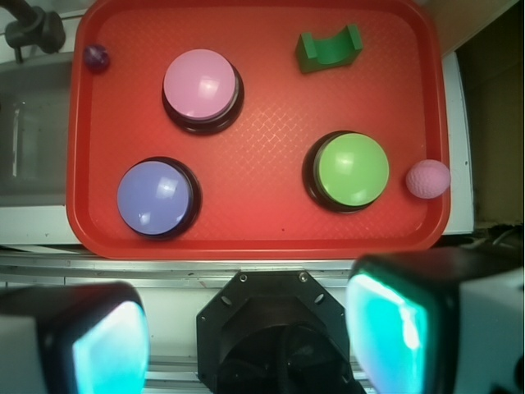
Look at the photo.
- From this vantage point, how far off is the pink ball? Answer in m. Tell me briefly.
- Roughly 0.264 m from the viewpoint.
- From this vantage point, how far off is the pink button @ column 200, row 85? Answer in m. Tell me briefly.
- Roughly 0.265 m from the viewpoint.
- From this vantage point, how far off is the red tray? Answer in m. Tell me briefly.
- Roughly 0.298 m from the viewpoint.
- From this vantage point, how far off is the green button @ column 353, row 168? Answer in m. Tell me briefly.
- Roughly 0.266 m from the viewpoint.
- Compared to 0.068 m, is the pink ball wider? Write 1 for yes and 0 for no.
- 0
